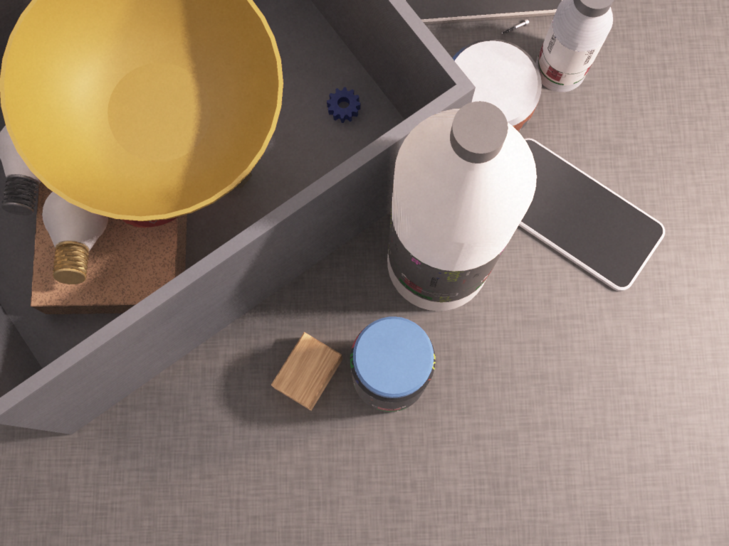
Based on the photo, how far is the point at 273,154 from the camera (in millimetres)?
813

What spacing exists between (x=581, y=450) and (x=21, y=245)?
0.509 m

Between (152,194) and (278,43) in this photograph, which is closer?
(152,194)

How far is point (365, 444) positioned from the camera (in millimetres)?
760

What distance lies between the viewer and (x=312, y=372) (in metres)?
0.743

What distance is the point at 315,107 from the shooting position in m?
0.823

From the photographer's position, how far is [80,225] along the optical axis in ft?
2.339

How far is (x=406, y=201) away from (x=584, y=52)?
0.282m

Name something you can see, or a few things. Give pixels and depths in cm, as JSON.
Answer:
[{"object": "phone", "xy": [589, 221], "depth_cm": 79.3}, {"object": "bulb", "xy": [71, 237], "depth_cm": 71.0}]

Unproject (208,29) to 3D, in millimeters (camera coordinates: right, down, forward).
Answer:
(-117, -183, 687)

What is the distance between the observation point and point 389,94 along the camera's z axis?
2.667 ft

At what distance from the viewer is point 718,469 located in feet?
2.474

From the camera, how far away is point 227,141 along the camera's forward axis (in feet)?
2.259

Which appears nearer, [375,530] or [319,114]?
[375,530]

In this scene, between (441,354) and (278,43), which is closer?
(441,354)

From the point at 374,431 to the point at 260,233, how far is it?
8.88 inches

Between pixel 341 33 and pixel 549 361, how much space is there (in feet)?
1.133

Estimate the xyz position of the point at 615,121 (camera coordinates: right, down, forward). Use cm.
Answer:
(22.6, -13.7, 82.2)
